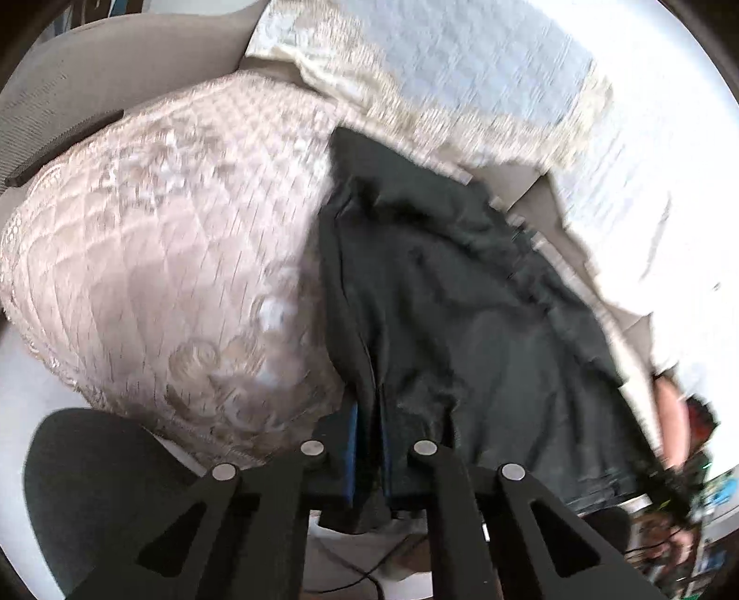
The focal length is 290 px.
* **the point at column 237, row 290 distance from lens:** 14.4 cm
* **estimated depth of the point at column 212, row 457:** 10.1 cm
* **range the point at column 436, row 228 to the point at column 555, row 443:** 23.2 cm
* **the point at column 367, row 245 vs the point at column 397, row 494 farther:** the point at column 367, row 245
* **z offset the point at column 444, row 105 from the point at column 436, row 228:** 14.0 cm
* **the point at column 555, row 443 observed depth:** 19.3 cm
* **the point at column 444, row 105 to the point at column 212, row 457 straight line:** 55.3 cm
